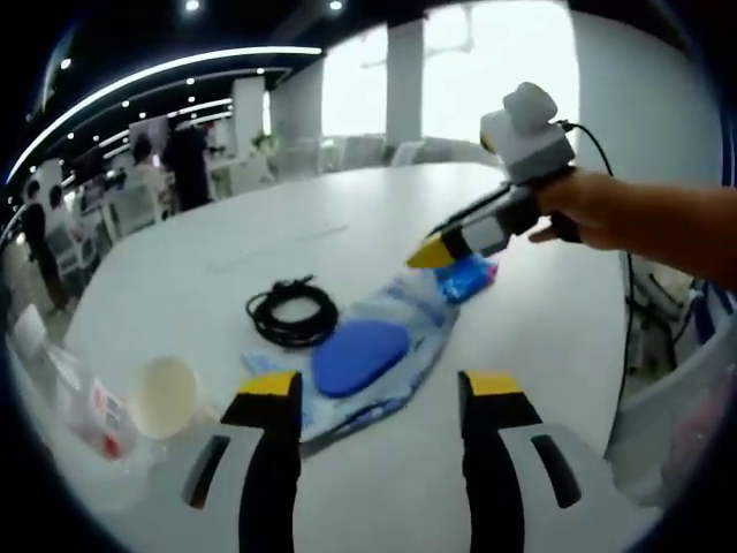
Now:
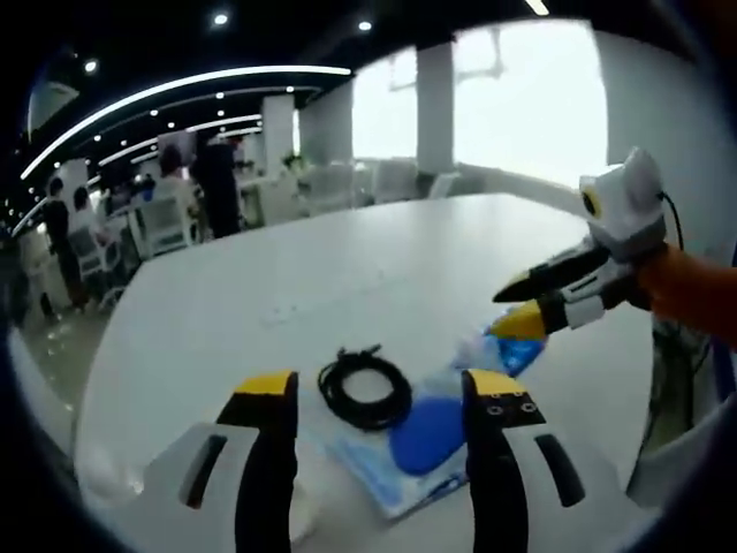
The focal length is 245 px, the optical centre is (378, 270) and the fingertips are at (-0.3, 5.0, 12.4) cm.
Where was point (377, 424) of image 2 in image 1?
[298, 342]
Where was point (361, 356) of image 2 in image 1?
[293, 285]
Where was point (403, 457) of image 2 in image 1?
[323, 380]
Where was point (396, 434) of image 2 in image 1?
[318, 356]
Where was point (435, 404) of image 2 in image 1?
[360, 328]
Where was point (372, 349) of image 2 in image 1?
[305, 279]
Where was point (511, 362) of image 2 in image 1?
[451, 291]
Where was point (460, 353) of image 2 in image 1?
[394, 281]
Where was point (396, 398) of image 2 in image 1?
[319, 317]
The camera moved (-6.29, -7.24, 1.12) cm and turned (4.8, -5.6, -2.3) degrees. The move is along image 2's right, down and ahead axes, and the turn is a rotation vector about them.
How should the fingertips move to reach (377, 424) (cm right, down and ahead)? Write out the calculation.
Match in image 1: (298, 342)
Lens distortion: too large to triangulate
Depth by eye ≈ 22.3 cm
Right of the camera ≈ -0.2 cm
Down from the camera ≈ 16.4 cm
From the fingertips = (right, down, depth) - fingertips = (-0.2, 16.4, 22.3) - (-0.3, 5.0, 12.4) = (0.1, 11.4, 9.9) cm
Would closing now pinch that exact spot? no
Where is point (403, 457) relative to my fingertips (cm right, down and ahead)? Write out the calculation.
Match in image 1: (323, 380)
Lens distortion: too large to triangulate
Depth by eye ≈ 18.8 cm
Right of the camera ≈ 2.5 cm
Down from the camera ≈ 18.4 cm
From the fingertips = (right, down, depth) - fingertips = (2.5, 18.4, 18.8) - (-0.3, 5.0, 12.4) = (2.8, 13.4, 6.4) cm
Would closing now pinch that exact spot? no
